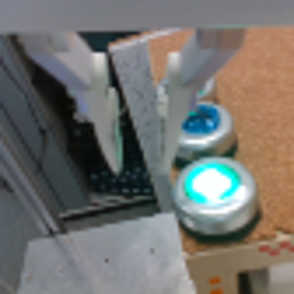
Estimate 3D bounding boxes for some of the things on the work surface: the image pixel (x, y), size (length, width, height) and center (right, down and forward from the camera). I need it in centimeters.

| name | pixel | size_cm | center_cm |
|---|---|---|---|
| round silver push light | [211, 194] | [6.4, 6.0, 3.9] | [5.7, 4.5, 30.2] |

